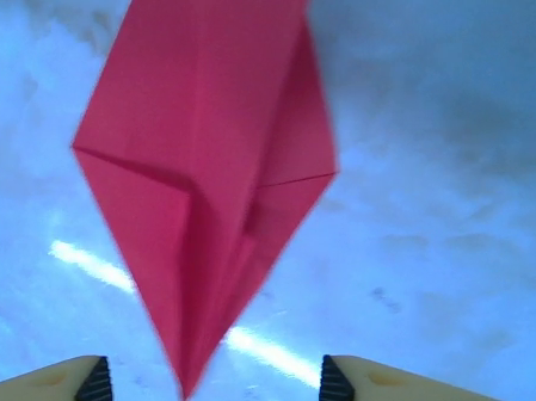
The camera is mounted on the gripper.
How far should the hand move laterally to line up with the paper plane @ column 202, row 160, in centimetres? left: 0.5 centimetres
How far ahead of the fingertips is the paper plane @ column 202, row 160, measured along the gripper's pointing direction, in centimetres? about 12.4 centimetres
